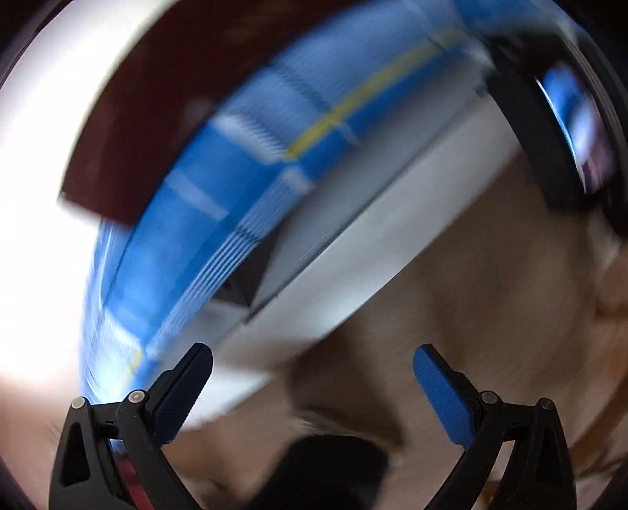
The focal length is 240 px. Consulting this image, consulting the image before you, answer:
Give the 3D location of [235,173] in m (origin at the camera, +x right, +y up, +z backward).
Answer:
(-0.038, 0.049, -0.110)

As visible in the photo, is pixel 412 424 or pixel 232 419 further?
pixel 232 419

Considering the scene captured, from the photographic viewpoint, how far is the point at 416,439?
32.8 cm

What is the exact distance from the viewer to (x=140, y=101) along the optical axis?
0.229ft

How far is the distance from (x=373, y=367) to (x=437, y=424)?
0.557 ft

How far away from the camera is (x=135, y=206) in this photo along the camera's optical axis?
0.381 ft

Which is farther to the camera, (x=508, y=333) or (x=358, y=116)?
(x=508, y=333)

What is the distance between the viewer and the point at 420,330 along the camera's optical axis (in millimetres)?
388

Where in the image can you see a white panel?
(373, 235)

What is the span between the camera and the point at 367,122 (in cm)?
10.2

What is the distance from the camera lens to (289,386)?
50.5cm

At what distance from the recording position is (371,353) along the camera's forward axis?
42.7 cm

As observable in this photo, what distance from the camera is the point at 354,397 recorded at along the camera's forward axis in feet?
1.372

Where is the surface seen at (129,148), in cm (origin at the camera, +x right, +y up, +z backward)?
(-9.5, 6.4, -8.6)

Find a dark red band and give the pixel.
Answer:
(157,98)

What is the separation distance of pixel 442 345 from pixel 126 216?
45.1cm

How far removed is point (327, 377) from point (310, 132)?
1.505 ft

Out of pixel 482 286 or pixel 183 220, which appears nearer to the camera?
pixel 183 220

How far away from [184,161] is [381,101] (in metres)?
0.110
